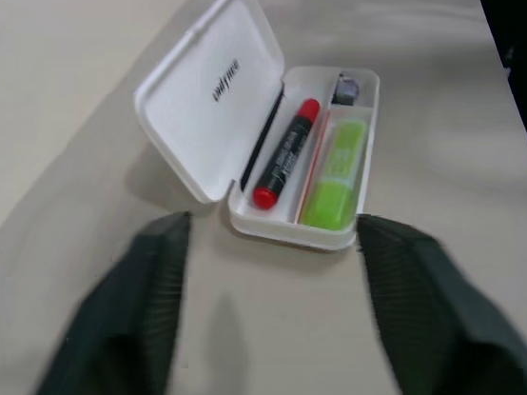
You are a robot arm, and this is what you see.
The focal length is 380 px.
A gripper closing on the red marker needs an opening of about 1.7 centimetres.
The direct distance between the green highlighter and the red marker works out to 4.1 centimetres.
